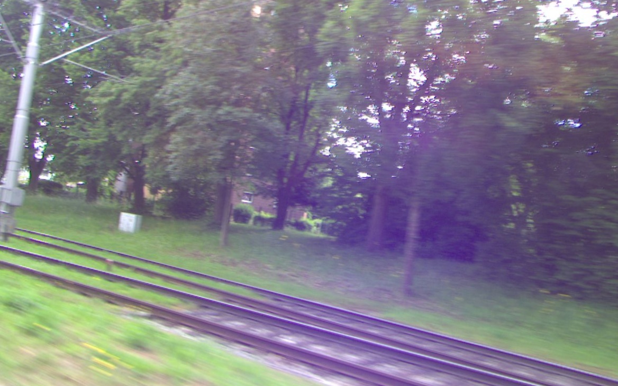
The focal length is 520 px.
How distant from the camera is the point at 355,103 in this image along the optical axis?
13715mm

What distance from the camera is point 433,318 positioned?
38.1ft

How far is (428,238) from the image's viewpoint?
22595mm

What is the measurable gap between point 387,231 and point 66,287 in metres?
15.0

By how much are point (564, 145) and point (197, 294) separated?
10.7m

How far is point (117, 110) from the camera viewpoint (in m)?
25.1

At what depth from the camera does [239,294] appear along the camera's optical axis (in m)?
12.3

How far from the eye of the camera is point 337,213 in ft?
82.4

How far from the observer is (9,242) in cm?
1694

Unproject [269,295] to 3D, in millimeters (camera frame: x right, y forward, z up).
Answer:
(-943, 12862, -2420)

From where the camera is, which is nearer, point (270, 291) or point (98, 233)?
point (270, 291)

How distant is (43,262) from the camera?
1326 cm

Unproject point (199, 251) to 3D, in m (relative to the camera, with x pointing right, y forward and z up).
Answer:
(-4.06, 20.04, -2.14)

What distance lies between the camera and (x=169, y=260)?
17.5 meters

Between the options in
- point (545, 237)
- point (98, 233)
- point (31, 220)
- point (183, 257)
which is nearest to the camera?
point (545, 237)

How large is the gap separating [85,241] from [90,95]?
8.04 m

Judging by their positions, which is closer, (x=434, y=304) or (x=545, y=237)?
(x=434, y=304)

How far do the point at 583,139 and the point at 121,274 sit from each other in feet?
42.4

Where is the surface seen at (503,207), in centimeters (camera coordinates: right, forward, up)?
(666, 1725, -48)

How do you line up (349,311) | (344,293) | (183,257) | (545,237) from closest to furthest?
(349,311), (344,293), (545,237), (183,257)

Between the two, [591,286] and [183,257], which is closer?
[591,286]

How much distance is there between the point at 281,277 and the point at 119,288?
6168 millimetres

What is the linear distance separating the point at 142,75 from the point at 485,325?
18108 millimetres
